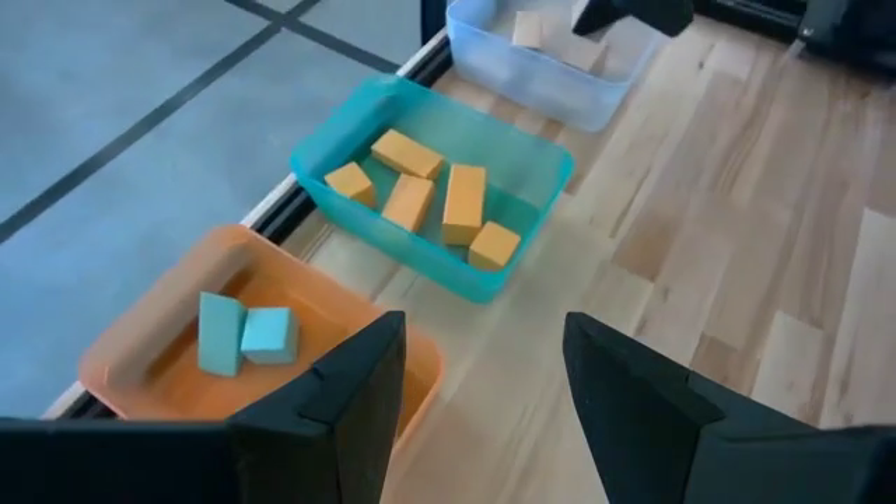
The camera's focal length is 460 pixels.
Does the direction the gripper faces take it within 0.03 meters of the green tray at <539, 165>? no
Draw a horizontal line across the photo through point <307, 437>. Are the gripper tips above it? Yes.
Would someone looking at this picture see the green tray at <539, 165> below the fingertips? No.
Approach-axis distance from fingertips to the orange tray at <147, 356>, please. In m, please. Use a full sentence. The forward distance from the fingertips along the gripper's pointing direction to the orange tray at <147, 356> is 0.161 meters.
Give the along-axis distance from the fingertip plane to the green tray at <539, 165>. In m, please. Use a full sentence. Looking down the gripper's axis, the fingertips are behind the green tray at <539, 165> by 0.274 meters.
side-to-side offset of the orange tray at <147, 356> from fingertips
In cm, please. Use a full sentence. To be in line with the orange tray at <147, 356>, the fingertips should slide 21.3 centimeters to the left.
